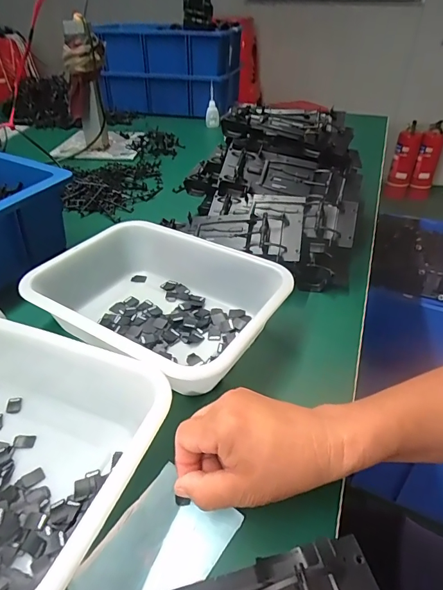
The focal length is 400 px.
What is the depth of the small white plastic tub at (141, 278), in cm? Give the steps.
Edge pixels: (29, 271), (226, 375)
Real span ≈ 23.7 cm
Span in the image = √((226 − 29)² + (375 − 271)²) = 223 px
Depth = focal length × real span / span in the image = 400 × 23.7 / 223 = 42.5 cm
